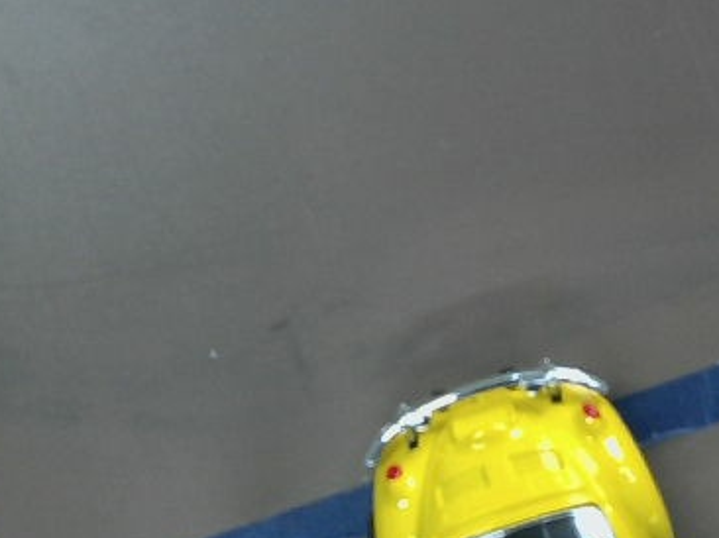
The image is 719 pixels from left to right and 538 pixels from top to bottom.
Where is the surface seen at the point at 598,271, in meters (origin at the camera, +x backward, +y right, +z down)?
(-0.155, 0.041, 0.000)

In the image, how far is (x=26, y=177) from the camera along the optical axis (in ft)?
0.544

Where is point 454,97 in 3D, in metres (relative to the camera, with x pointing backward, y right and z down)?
(-0.156, 0.016, -0.029)

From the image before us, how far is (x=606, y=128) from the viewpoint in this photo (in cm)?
15.3

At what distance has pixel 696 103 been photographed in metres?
0.151

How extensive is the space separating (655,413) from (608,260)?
0.028m

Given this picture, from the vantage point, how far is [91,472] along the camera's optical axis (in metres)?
0.169

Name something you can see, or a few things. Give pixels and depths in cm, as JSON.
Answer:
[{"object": "brown tabletop", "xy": [403, 61], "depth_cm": 15.6}]

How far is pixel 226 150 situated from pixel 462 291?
0.156ft

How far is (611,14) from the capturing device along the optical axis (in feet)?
0.497

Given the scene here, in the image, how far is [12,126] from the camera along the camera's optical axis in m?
0.165

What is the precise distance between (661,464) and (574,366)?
23 mm

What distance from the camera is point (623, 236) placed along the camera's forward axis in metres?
0.154

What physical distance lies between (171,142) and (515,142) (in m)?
0.059

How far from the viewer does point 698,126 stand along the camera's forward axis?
0.495 feet
